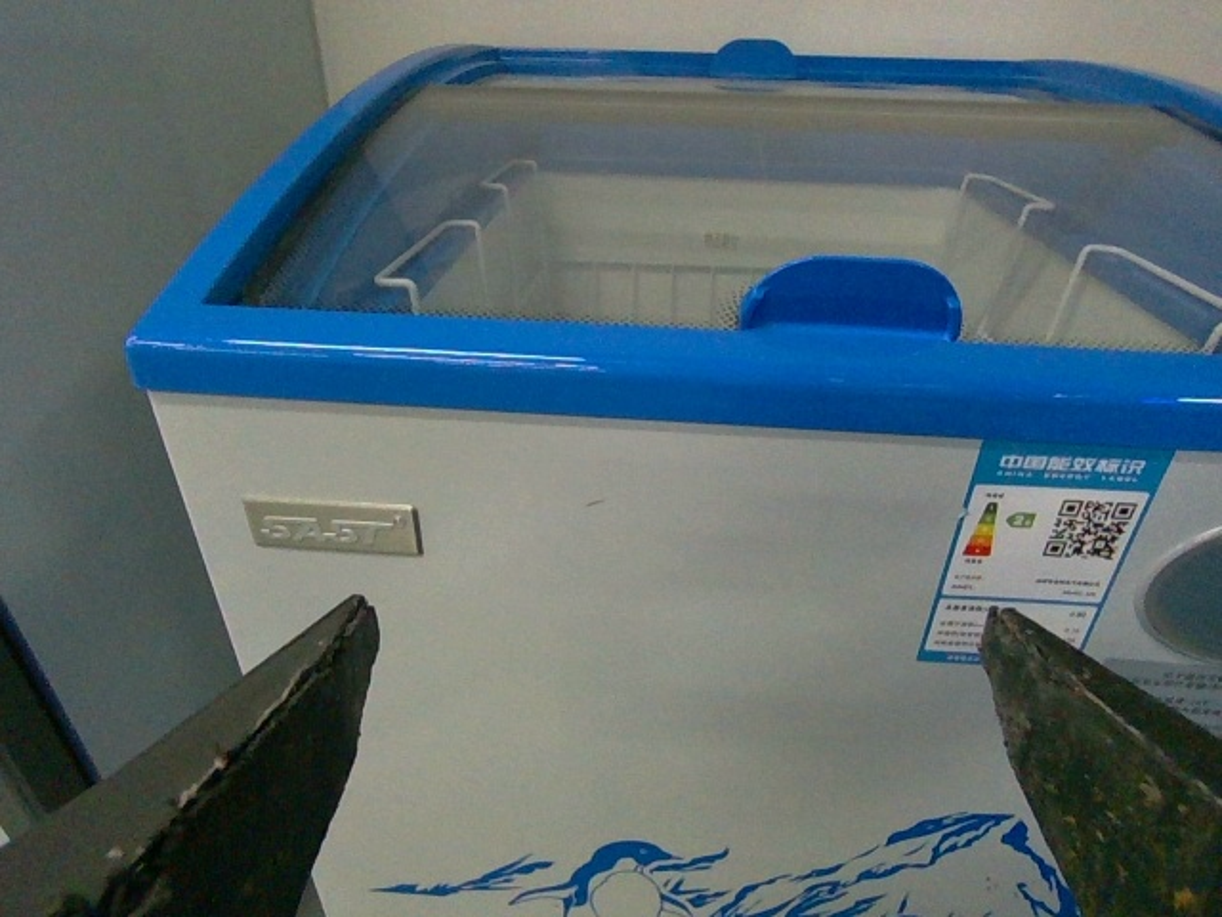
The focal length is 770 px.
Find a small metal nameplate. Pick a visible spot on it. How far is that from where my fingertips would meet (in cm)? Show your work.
Where the fingertips would meet: pixel (676, 630), depth ~ 10.2 cm
Small metal nameplate: pixel (281, 524), depth ~ 29.5 cm
Ahead = object depth - fingertip depth = 29.5 - 10.2 = 19.3 cm
Right of the fingertips ~ -13.6 cm
Down from the fingertips ~ 0.0 cm
Straight-line distance = sqrt(ahead**2 + right**2 + down**2) = sqrt(19.3**2 + (-13.6)**2 + 0.0**2) = 23.6 cm
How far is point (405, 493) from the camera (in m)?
0.284
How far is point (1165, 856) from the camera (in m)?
0.071
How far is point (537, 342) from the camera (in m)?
0.259
